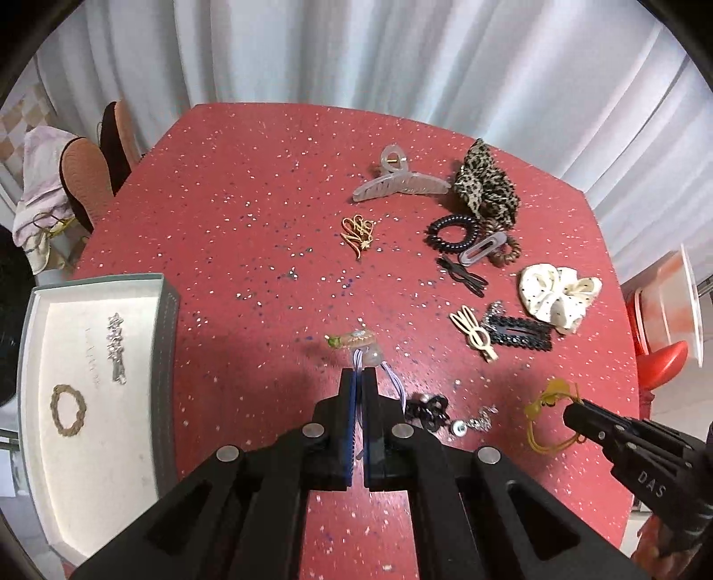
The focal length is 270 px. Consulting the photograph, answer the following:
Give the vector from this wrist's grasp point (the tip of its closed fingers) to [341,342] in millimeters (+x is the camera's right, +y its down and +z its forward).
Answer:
(-10, -15, 15)

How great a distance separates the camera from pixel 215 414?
170mm

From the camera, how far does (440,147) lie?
33.6cm

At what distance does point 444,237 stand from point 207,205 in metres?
0.25

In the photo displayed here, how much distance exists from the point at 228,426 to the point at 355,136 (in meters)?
0.35

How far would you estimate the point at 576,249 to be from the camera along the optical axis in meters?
0.31

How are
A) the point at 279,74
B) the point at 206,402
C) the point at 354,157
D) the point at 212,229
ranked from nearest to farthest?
the point at 206,402
the point at 212,229
the point at 354,157
the point at 279,74

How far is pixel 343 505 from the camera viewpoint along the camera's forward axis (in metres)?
0.16

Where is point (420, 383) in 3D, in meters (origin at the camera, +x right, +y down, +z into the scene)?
(0.047, 0.061, 0.204)

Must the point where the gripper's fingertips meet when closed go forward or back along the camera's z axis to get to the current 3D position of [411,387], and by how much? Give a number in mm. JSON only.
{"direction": "forward", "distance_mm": 71}

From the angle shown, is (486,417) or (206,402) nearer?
(206,402)

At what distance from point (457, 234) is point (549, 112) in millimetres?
406

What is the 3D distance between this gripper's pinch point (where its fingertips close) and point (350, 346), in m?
0.02

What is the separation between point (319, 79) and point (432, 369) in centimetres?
50.3

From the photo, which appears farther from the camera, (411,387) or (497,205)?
(497,205)

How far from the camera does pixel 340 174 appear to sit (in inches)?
11.00

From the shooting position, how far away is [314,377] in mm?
194

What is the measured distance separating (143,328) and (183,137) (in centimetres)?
28.9

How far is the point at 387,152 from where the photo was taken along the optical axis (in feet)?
0.86

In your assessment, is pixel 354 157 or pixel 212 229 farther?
pixel 354 157

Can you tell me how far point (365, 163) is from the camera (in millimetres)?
293

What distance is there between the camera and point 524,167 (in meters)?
0.37

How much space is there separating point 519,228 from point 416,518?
0.34 m

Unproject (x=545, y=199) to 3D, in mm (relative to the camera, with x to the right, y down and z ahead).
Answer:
(295, -168, 343)

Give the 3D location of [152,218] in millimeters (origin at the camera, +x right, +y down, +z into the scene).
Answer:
(-223, -93, 223)

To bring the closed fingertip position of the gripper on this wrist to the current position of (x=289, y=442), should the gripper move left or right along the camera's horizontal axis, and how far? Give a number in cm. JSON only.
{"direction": "left", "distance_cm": 2.0}

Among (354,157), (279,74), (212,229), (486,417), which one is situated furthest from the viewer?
(279,74)
